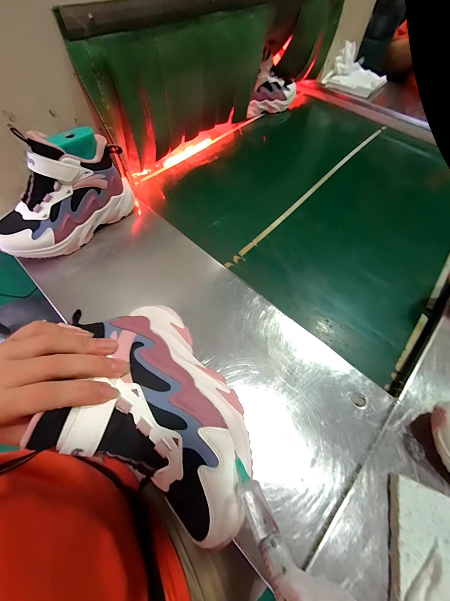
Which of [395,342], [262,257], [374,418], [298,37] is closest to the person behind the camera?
[374,418]

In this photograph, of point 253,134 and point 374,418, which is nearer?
point 374,418

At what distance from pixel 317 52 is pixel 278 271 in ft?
2.464

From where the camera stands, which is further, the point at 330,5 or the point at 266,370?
the point at 330,5

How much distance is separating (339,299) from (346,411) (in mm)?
198

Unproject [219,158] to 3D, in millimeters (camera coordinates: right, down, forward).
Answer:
(-14, -361, 612)

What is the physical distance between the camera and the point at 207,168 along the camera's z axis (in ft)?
1.968

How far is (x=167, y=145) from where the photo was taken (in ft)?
1.741

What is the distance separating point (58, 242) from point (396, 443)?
54.4 centimetres

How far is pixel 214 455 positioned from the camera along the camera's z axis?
195mm

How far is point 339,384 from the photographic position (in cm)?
31.1

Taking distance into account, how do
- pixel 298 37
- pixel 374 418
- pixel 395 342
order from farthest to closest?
pixel 298 37 → pixel 395 342 → pixel 374 418

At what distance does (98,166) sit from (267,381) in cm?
41.7

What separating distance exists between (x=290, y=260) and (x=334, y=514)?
0.371m

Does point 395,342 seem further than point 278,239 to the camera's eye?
No

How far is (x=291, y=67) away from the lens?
0.709 metres

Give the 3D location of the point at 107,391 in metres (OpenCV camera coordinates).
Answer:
(-0.091, 0.070, 0.186)

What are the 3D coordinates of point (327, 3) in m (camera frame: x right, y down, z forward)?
(0.265, -0.766, 0.621)

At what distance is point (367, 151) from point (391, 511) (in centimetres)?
87.4

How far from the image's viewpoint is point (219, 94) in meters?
0.548

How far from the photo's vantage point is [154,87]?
1.441 feet

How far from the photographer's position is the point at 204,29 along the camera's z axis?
1.448ft

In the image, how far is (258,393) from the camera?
0.299 metres
